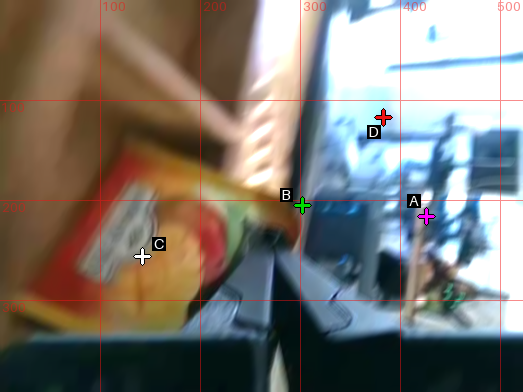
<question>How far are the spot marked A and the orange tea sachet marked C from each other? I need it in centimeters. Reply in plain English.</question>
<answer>The distance is about 320 cm.</answer>
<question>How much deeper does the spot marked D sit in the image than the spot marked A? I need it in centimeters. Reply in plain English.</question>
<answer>Close to 143 cm.</answer>
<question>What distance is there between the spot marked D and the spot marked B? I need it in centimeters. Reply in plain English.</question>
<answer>Somewhere around 445 cm.</answer>
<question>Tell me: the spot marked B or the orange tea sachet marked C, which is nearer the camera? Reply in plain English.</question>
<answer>It looks like the orange tea sachet marked C is nearer.</answer>
